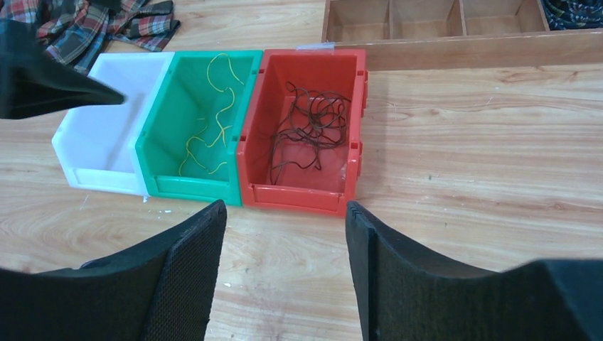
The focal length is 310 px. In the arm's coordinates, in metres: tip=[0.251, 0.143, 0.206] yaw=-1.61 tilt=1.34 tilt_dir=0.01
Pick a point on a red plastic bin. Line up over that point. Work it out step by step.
Red plastic bin: at (313, 76)
Going straight down, the gripper lands at: (328, 270)
Offset right in the image ~ -0.004 m
Offset up in the image ~ 0.218 m
Image right, in the arm's axes = (cos(yaw), sin(yaw)) = (cos(-1.61), sin(-1.61)) = (-0.039, -0.999)
Image up, in the arm's axes = (-sin(yaw), cos(yaw)) = (0.999, -0.039)
Move = offset right * image right + offset up * image up = -0.004 * (-0.039, -0.999) + 0.218 * (0.999, -0.039) = (0.218, -0.005) m
New position = tip + move = (0.251, 0.143) + (0.218, -0.005) = (0.469, 0.138) m
Length of the move = sqrt(0.218**2 + (-0.005)**2) = 0.218 m
Already lined up (within 0.02 m)? 0.218 >= 0.02, so no
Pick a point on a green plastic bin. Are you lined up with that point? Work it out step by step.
Green plastic bin: at (189, 102)
Going straight down, the gripper lands at: (328, 270)
Offset right in the image ~ -0.175 m
Offset up in the image ~ 0.215 m
Image right, in the arm's axes = (cos(yaw), sin(yaw)) = (cos(-1.61), sin(-1.61)) = (-0.039, -0.999)
Image up, in the arm's axes = (-sin(yaw), cos(yaw)) = (0.999, -0.039)
Move = offset right * image right + offset up * image up = -0.175 * (-0.039, -0.999) + 0.215 * (0.999, -0.039) = (0.222, 0.166) m
New position = tip + move = (0.251, 0.143) + (0.222, 0.166) = (0.473, 0.309) m
Length of the move = sqrt(0.222**2 + 0.166**2) = 0.277 m
Lined up (within 0.02 m)? 0.277 >= 0.02, so no
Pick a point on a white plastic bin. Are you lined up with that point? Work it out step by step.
White plastic bin: at (94, 138)
Going straight down, the gripper lands at: (328, 270)
Offset right in the image ~ -0.306 m
Offset up in the image ~ 0.172 m
Image right, in the arm's axes = (cos(yaw), sin(yaw)) = (cos(-1.61), sin(-1.61)) = (-0.039, -0.999)
Image up, in the arm's axes = (-sin(yaw), cos(yaw)) = (0.999, -0.039)
Move = offset right * image right + offset up * image up = -0.306 * (-0.039, -0.999) + 0.172 * (0.999, -0.039) = (0.184, 0.299) m
New position = tip + move = (0.251, 0.143) + (0.184, 0.299) = (0.435, 0.442) m
Length of the move = sqrt(0.184**2 + 0.299**2) = 0.351 m
Lined up (within 0.02 m)? 0.351 >= 0.02, so no
